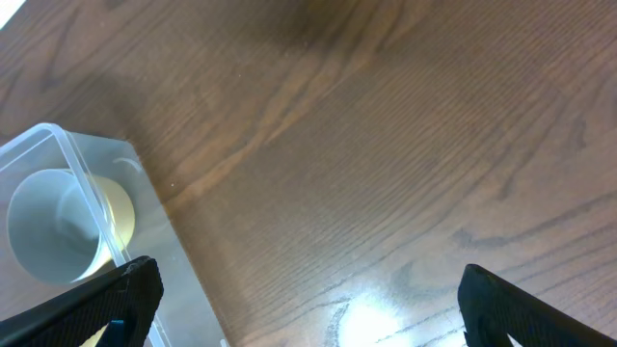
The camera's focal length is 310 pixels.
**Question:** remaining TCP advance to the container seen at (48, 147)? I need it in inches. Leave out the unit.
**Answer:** 8.4

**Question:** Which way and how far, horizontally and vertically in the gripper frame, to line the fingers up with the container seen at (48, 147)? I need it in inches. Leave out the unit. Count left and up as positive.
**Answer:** [+10.0, -1.3]

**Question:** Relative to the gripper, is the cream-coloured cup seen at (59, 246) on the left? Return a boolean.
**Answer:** True

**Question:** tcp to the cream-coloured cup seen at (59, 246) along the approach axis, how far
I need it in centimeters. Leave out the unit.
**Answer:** 21.3

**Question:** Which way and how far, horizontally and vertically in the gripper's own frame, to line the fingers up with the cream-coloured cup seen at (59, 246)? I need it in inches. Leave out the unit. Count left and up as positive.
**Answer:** [+11.2, -6.0]

